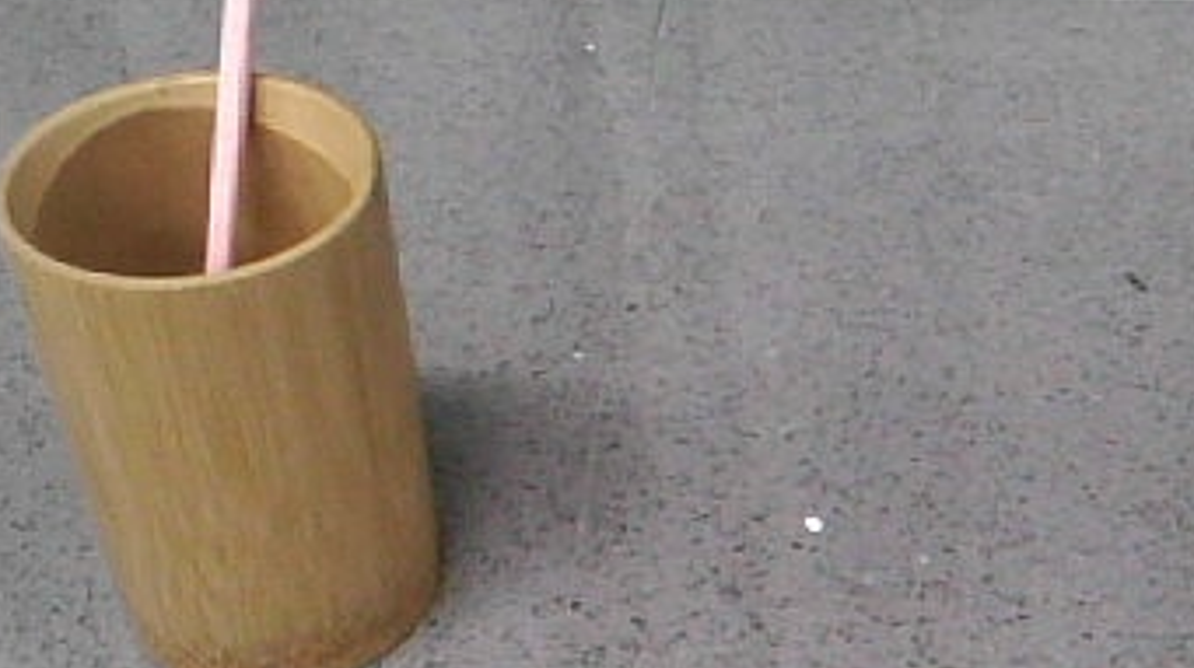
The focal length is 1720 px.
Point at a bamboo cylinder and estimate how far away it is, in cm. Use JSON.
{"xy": [236, 407], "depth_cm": 35.5}
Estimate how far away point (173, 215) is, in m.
0.412
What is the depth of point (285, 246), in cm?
41.6
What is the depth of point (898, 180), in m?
0.597
